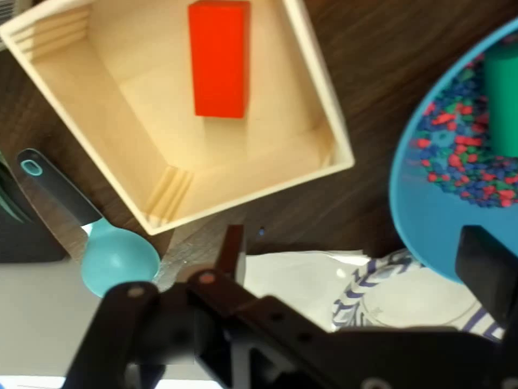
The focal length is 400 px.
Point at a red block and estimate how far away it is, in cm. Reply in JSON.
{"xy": [219, 18], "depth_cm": 20.1}
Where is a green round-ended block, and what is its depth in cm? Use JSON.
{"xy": [513, 61], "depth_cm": 20.7}
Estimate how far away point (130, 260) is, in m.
0.316
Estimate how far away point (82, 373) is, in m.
0.081
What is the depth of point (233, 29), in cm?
20.4
